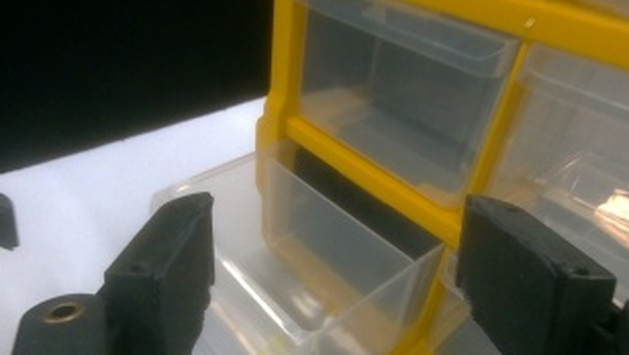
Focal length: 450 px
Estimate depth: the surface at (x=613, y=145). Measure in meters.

approximately 0.16 meters

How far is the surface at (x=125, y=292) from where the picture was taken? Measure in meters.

approximately 0.07 meters

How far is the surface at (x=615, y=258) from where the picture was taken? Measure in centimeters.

approximately 17 centimeters

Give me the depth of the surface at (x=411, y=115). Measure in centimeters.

approximately 22 centimeters

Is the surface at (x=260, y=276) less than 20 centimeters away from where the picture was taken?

no

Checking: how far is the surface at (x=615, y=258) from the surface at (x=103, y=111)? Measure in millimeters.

approximately 438 millimeters

